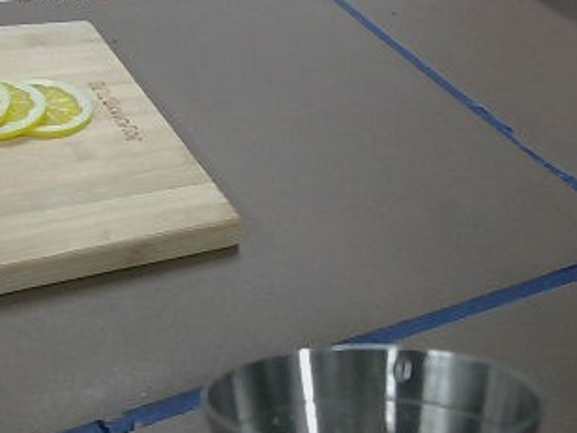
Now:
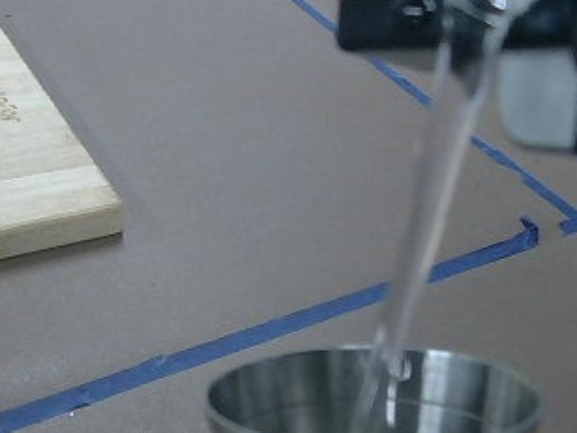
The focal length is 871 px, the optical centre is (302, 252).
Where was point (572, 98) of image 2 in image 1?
moved
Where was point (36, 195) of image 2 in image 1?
[164, 210]
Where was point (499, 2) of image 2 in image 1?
moved
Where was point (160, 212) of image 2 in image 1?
[270, 228]
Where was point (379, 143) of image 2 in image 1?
[463, 168]
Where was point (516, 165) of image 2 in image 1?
out of view
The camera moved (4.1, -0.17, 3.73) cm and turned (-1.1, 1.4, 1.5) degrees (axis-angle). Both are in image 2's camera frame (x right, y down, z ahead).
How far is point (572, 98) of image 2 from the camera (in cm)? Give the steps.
Same point in image 1: it moved, so can't triangulate
Depth by eye ≈ 10.4 cm
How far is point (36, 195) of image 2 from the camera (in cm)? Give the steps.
Same point in image 1: (164, 210)
Lens distortion: small
With the camera's turn undone = (164, 210) rotated by (1.1, -1.4, -1.5) degrees = (141, 197)
Shift in x = 141 - 36 = 105 px
Pixels from centre = 141 - 302 = -161 px
Depth = (focal length * move right - pixels from centre * move ahead) / shift = (871 * 4.1 - (-161) * 3.73) / 105 = (3571.1 - (-600.53)) / 105 = 4171.63 / 105 = 39.7 cm
